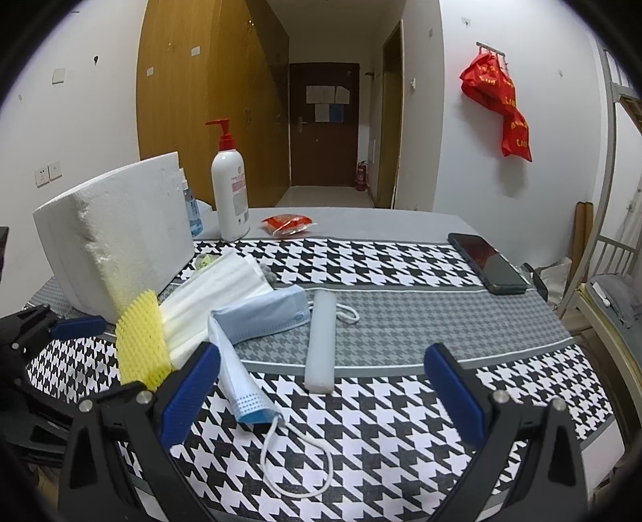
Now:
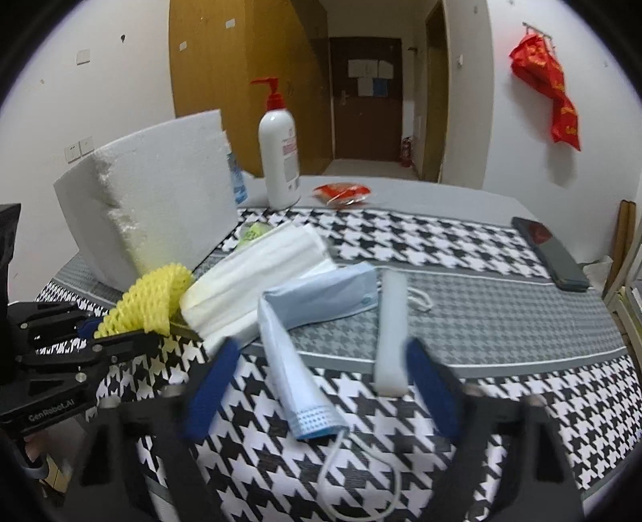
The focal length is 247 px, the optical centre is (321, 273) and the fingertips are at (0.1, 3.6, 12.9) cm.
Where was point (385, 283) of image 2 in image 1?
[316, 301]
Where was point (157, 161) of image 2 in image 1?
[126, 200]
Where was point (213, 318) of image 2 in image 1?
[174, 336]
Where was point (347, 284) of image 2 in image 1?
[281, 303]
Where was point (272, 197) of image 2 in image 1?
[224, 230]
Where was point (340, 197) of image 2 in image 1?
[284, 228]
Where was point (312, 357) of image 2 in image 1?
[255, 365]
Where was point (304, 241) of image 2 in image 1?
[245, 269]
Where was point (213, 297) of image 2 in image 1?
[173, 319]
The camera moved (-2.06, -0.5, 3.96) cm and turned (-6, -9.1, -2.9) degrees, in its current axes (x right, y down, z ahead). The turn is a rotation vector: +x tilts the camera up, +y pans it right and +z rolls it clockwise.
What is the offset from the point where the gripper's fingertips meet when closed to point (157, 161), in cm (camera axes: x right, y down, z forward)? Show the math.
Same point in image 1: (126, 200)
Lens distortion: too large to triangulate
Estimated depth ≈ 16.8 cm
Right of the camera ≈ -14.7 cm
Down from the camera ≈ -10.1 cm
From the fingertips = (right, down, depth) - fingertips = (-14.7, -10.1, 16.8) - (0.1, 3.6, 12.9) = (-14.8, -13.7, 3.9) cm
Would the fingertips close on that exact spot? no
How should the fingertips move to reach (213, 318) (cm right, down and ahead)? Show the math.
Same point in image 1: (174, 336)
Lens distortion: too large to triangulate
Estimated depth ≈ 16.6 cm
Right of the camera ≈ -7.9 cm
Down from the camera ≈ 3.3 cm
From the fingertips = (right, down, depth) - fingertips = (-7.9, 3.3, 16.6) - (0.1, 3.6, 12.9) = (-8.0, -0.3, 3.7) cm
Would the fingertips close on that exact spot? no
